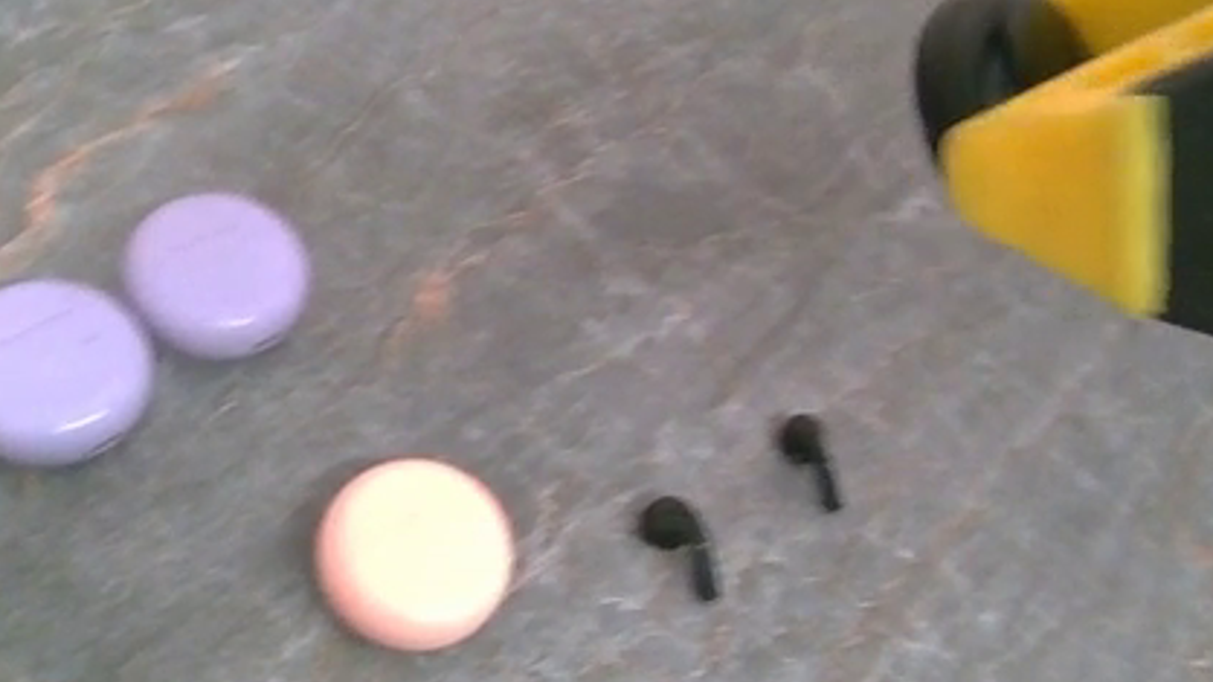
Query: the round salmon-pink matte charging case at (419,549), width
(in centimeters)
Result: 4.9
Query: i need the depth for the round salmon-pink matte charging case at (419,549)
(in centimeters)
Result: 28.3
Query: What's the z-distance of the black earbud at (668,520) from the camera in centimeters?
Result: 32.5
